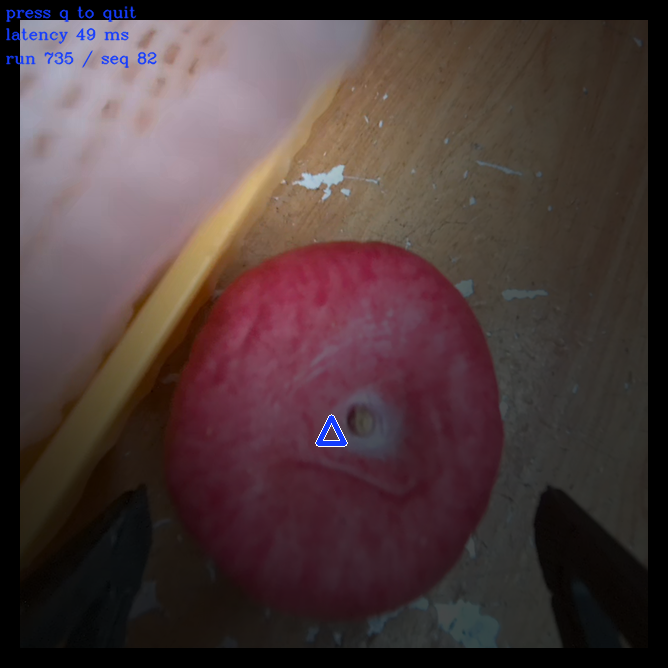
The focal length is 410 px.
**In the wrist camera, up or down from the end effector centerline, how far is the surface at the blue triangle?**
30 millimetres up

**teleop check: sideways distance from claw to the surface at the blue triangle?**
2 millimetres to the left

